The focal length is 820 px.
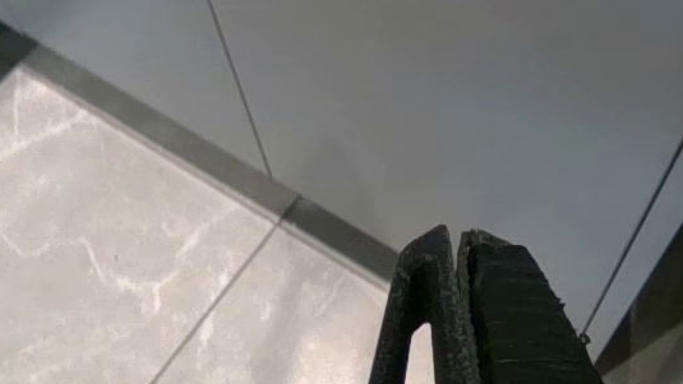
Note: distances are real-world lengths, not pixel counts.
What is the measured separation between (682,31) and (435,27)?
13.8 centimetres

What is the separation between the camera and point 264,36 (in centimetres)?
57.3

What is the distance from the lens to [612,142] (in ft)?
1.415

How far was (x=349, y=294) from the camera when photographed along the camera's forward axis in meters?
0.829

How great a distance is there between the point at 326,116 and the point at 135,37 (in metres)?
0.199

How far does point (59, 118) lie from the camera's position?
953 mm

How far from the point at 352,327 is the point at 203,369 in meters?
0.152

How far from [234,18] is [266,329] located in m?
0.349

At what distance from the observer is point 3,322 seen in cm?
84.5

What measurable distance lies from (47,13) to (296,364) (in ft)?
1.305

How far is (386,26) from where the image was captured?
1.560 feet

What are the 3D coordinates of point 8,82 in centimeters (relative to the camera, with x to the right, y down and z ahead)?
(-37.5, -12.1, 98.0)

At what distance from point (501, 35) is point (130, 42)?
15.85 inches

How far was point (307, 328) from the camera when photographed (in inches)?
32.11

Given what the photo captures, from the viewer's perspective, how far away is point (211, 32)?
24.43 inches

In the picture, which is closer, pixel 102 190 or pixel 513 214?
pixel 513 214

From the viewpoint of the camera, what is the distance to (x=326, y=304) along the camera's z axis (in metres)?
0.826

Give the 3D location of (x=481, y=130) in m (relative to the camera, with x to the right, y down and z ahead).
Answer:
(0.085, -0.036, 0.498)

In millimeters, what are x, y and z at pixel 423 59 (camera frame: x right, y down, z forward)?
(48, -74, 477)
